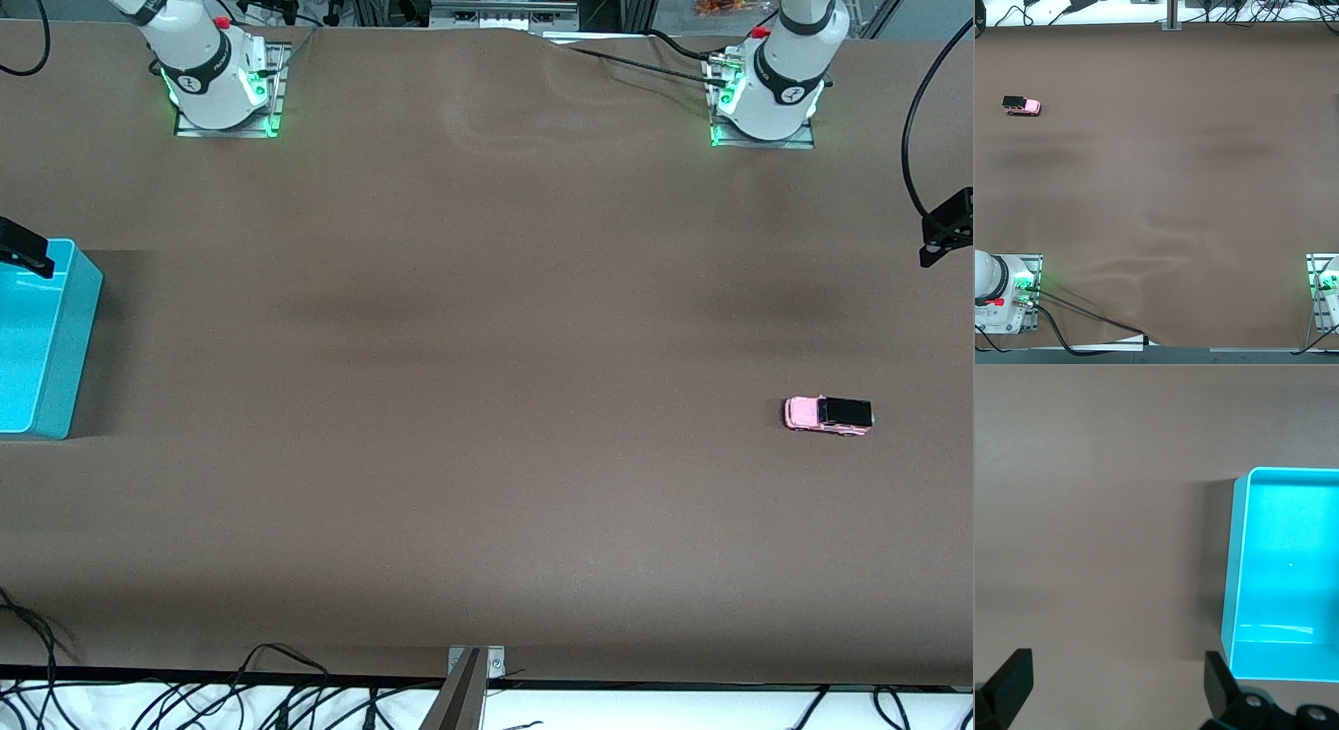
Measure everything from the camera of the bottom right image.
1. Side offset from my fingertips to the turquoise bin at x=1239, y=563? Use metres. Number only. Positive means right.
0.152
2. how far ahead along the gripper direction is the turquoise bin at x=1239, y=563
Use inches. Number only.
9.9
